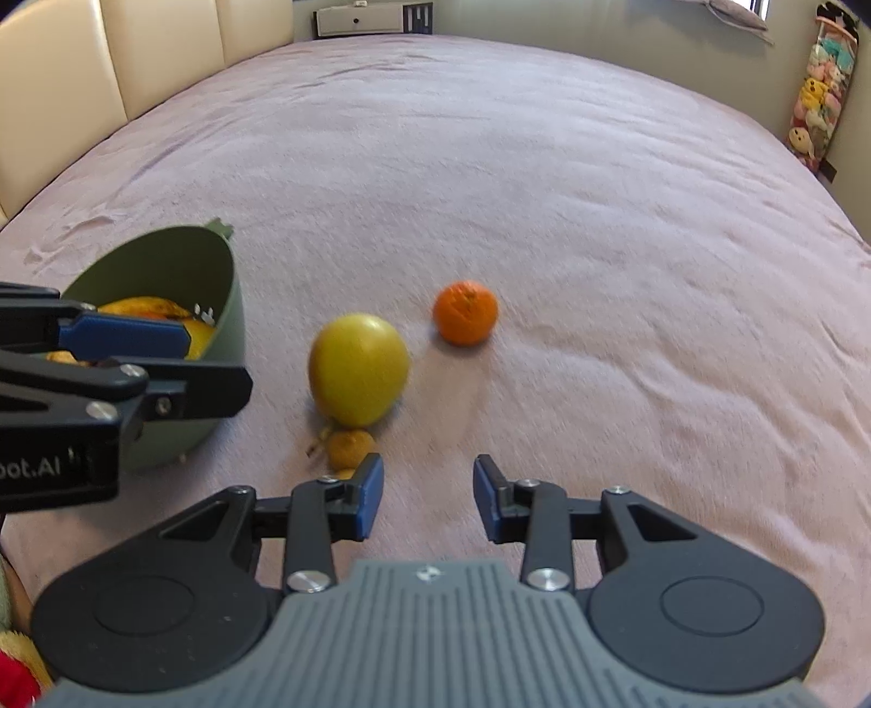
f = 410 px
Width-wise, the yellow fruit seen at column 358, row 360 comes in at 0.060 metres.
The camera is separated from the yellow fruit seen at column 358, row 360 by 0.226 metres.
